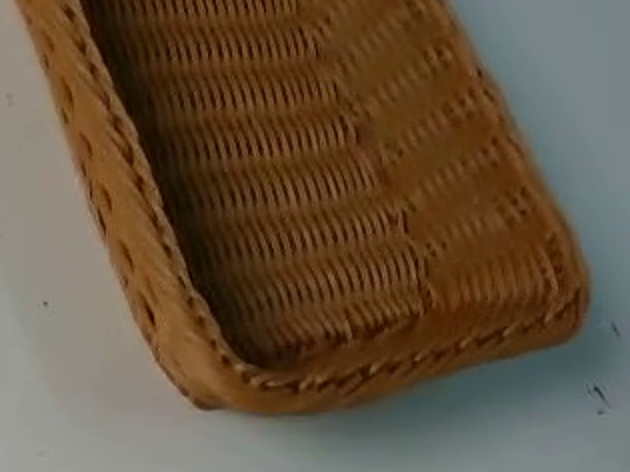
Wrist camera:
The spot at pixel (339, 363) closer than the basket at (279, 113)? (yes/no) yes
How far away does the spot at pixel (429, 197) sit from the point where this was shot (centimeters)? 55.5 centimeters.
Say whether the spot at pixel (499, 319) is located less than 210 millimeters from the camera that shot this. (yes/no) no
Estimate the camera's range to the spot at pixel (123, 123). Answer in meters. I'd say 0.426 meters.
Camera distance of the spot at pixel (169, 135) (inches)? 20.4 inches or so.
